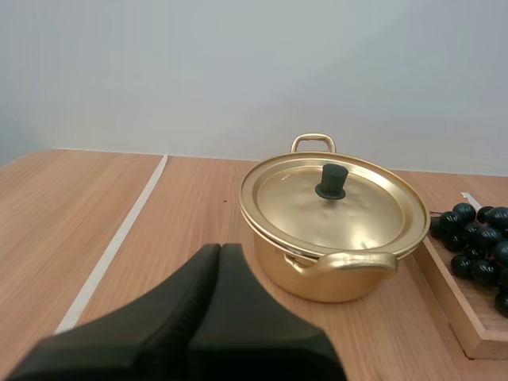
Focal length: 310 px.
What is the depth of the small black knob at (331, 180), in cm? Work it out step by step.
Physical size: about 3.2 cm
Edge pixels: (329, 199), (334, 164)
Apparent size = sqrt((334 - 329)^2 + (199 - 164)^2) = 35 px
Distance from the camera = focal length * physical size / apparent size = 310 * 3.2 / 35 = 28.3 cm
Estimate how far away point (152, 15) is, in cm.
39.2
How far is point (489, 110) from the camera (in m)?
0.450
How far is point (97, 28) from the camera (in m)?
0.402
